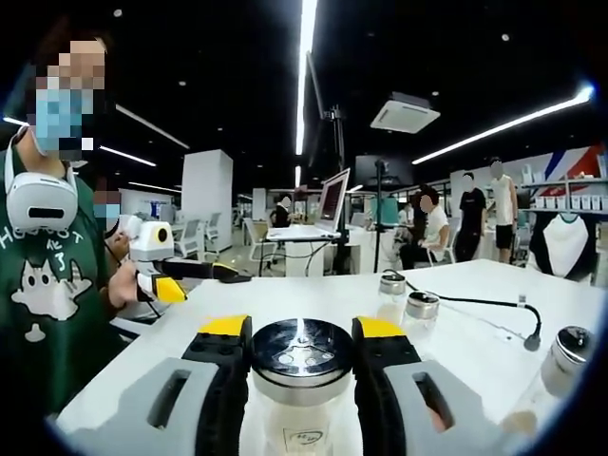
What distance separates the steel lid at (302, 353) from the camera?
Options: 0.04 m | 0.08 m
0.08 m
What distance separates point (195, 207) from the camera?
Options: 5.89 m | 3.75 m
3.75 m
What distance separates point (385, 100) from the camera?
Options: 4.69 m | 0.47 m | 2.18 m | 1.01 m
2.18 m
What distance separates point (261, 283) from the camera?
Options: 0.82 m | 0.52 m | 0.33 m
0.52 m
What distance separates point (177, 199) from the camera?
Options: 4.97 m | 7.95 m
4.97 m
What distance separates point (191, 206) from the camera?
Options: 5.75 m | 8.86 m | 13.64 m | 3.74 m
3.74 m
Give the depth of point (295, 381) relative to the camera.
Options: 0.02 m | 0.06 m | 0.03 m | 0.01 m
0.06 m
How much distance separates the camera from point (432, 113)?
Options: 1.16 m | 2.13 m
2.13 m
